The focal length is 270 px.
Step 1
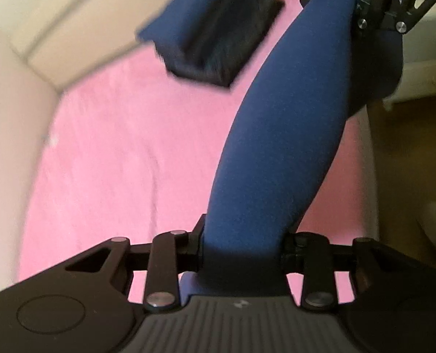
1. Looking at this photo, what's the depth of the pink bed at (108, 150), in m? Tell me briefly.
Maybe 0.854m.
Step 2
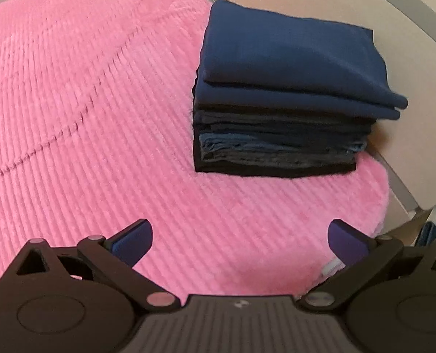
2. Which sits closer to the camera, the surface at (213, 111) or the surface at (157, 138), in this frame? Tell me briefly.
The surface at (213, 111) sits closer.
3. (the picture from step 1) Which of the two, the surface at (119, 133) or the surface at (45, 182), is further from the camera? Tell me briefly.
Looks like the surface at (45, 182).
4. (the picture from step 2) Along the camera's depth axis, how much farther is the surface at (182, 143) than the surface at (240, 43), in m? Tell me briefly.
Roughly 0.195m.
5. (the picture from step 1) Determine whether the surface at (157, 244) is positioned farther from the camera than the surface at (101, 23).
no
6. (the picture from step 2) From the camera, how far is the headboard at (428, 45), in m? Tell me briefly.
The camera is 0.362m from the headboard at (428, 45).
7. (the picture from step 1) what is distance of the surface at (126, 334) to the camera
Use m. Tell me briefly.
That's 0.050m.
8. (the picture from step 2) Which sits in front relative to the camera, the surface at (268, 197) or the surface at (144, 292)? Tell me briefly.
The surface at (144, 292) sits closer.
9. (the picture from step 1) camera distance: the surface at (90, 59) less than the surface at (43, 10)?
no
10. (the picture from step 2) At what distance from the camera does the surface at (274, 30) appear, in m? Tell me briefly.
The camera is 0.369m from the surface at (274, 30).
